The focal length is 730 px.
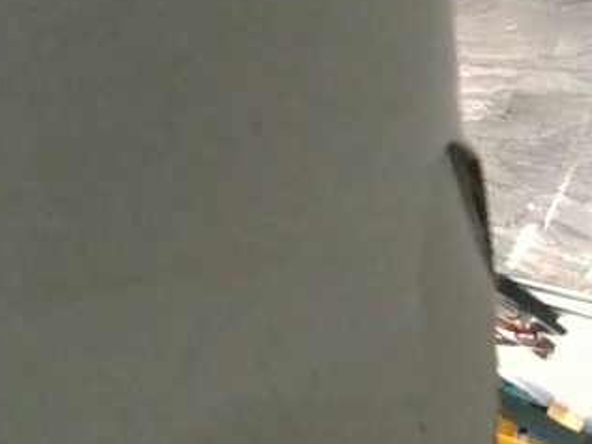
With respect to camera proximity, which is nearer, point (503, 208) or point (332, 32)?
point (332, 32)

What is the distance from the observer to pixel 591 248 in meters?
0.36

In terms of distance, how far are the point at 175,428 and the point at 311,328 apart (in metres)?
0.01

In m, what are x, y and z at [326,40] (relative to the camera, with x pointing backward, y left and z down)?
(-0.054, -0.002, -0.014)

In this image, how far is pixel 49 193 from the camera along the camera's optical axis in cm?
5.1

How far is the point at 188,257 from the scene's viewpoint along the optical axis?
54mm

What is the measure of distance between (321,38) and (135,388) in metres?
0.03

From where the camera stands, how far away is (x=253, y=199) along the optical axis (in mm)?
55

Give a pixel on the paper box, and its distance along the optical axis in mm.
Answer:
[162, 132], 52 mm

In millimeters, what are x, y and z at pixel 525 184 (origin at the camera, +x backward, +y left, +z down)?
(-322, -97, -17)

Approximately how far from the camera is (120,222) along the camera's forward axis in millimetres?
52

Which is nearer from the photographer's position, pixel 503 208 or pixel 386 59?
pixel 386 59

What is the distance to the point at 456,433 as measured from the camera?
0.216 feet

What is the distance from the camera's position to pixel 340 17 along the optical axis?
54 millimetres

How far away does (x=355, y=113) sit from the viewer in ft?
0.18

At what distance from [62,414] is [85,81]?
0.080 ft
